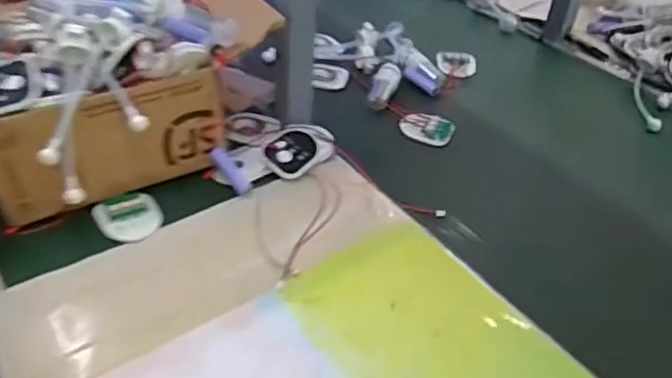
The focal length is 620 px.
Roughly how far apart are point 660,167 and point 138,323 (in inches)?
23.24

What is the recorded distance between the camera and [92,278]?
474 mm

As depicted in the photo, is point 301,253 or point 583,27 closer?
point 301,253

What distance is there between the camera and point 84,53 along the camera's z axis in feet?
1.65

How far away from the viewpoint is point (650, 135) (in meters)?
0.73

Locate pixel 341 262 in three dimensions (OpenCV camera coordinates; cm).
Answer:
(0.5, 6.3, 52.7)

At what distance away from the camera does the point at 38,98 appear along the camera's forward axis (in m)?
0.49

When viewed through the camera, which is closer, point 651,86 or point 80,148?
point 80,148

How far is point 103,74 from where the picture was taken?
0.51 m

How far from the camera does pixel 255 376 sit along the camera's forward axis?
0.43 meters

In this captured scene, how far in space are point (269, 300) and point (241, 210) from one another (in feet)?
0.28

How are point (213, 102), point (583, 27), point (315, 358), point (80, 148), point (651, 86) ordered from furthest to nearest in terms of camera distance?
point (583, 27), point (651, 86), point (213, 102), point (80, 148), point (315, 358)

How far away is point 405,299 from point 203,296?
160 millimetres

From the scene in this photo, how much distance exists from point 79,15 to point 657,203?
62.5 centimetres

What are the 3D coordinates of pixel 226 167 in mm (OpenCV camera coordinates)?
(-103, -20, 581)

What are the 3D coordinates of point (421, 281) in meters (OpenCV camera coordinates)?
(0.071, 0.076, 0.511)

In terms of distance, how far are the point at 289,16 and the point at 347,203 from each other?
180 millimetres

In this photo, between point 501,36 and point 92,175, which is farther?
point 501,36

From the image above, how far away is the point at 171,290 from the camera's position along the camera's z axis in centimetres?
48.6

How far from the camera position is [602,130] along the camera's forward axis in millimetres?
759

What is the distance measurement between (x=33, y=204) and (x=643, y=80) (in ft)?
2.39

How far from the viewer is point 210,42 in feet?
1.79

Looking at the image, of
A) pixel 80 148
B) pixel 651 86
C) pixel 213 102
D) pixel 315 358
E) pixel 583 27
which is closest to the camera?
pixel 315 358
